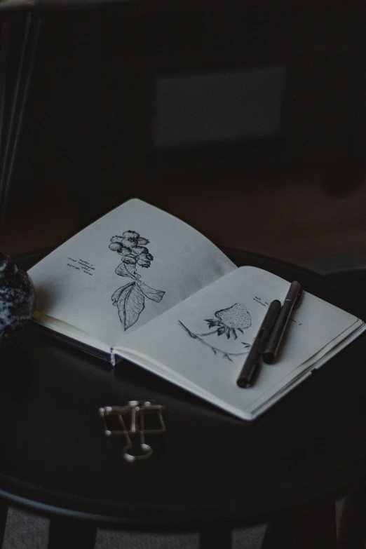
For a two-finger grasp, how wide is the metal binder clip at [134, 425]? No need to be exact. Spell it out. six centimetres
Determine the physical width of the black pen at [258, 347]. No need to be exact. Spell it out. one centimetre
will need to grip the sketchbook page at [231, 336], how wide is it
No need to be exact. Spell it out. fourteen centimetres
